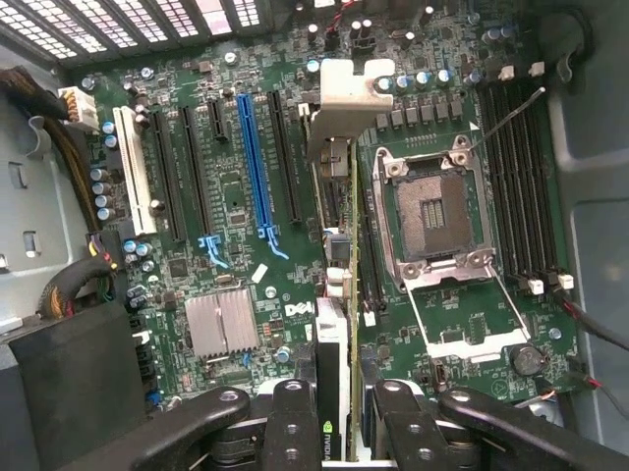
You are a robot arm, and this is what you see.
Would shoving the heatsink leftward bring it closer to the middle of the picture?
No.
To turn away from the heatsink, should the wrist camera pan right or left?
Right.
